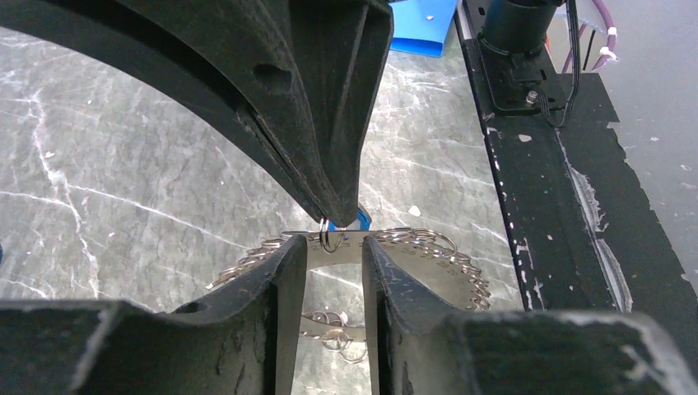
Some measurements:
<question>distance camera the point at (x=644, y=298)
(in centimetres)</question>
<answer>~25.2 centimetres</answer>
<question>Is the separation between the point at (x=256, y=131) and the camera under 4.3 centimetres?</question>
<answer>no</answer>
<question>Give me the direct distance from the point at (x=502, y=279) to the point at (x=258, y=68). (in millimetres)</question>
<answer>~256 millimetres</answer>
